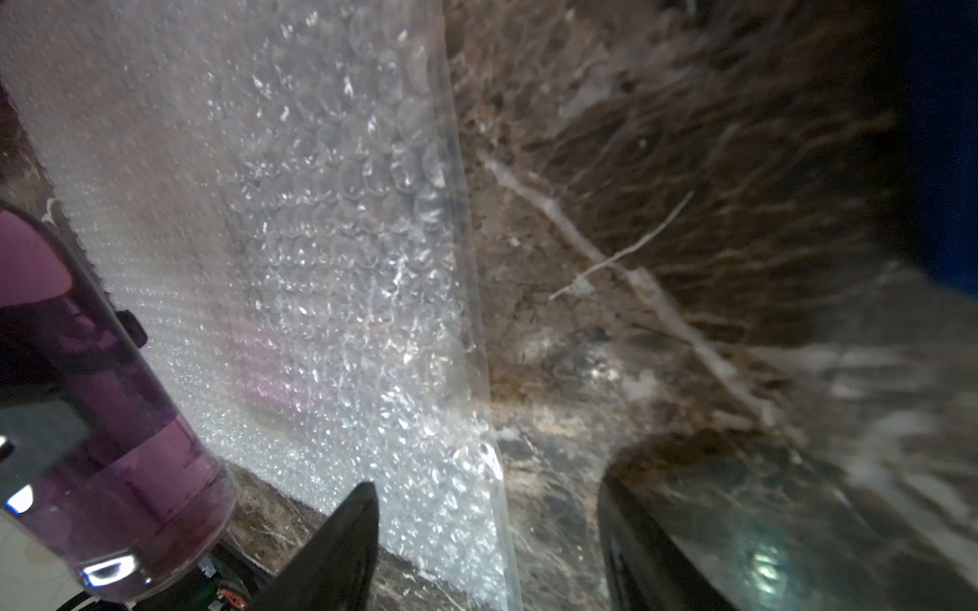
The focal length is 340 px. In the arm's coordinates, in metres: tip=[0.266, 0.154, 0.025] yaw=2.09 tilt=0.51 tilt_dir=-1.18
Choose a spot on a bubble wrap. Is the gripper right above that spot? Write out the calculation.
Bubble wrap: pixel (242, 132)
Spot straight below the gripper: (514, 455)
Offset right in the image ≈ -0.104 m
Offset up in the image ≈ 0.088 m
Image right, in the arm's axes = (cos(yaw), sin(yaw)) = (cos(2.09), sin(2.09)) = (-0.496, 0.868)
Image up, in the arm's axes = (-sin(yaw), cos(yaw)) = (-0.868, -0.496)
Move = offset right × image right + offset up × image up = -0.104 × (-0.496, 0.868) + 0.088 × (-0.868, -0.496) = (-0.025, -0.134) m
New position = tip + move = (0.266, 0.154) + (-0.025, -0.134) = (0.241, 0.020) m
Distance to move = √((-0.025)² + (-0.134)²) = 0.136 m
Lined up (within 0.02 m)? 0.136 ≥ 0.02, so no
